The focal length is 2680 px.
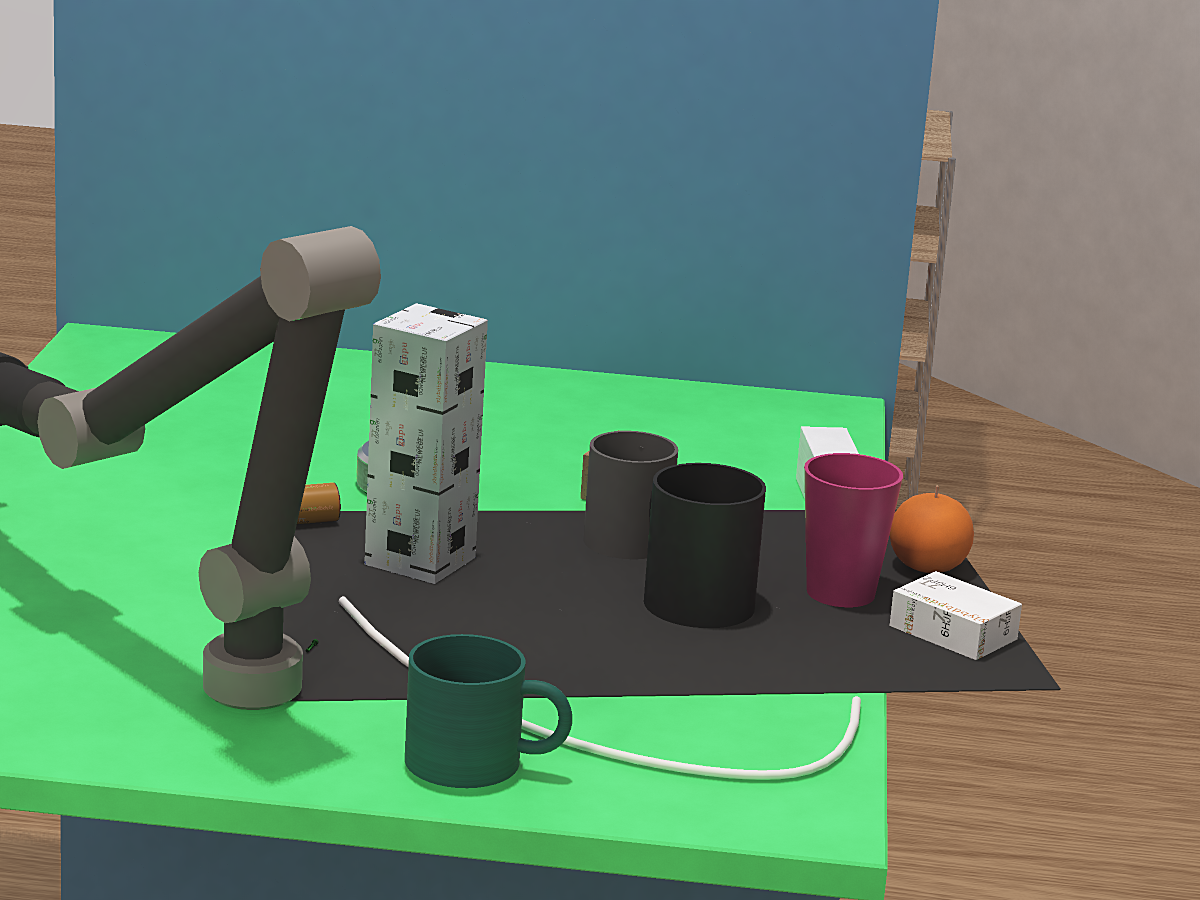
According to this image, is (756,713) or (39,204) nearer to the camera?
(756,713)

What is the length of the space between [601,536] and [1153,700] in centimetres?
203.4

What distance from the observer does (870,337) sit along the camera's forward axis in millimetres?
2651

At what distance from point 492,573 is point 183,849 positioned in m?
0.883

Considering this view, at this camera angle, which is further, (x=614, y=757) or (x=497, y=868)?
(x=497, y=868)

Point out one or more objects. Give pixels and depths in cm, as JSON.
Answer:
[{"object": "cup", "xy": [847, 525], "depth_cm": 215.1}]

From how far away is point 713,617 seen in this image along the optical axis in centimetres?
212.7

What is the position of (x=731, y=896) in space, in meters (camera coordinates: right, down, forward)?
(0.142, 0.481, 2.887)

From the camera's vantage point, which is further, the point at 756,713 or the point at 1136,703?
the point at 1136,703

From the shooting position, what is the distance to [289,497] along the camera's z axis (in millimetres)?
1885

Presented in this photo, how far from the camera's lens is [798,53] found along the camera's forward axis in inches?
100.75

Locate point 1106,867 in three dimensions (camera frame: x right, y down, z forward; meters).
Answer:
(0.678, 0.559, 3.584)

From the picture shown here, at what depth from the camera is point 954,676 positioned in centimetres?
207.6

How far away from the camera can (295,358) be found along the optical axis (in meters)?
1.822

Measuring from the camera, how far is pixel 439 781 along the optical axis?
1.859m

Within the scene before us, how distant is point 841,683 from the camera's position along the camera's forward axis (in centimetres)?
205.1

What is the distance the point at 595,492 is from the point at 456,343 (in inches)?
8.15

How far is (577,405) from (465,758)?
2.601 ft
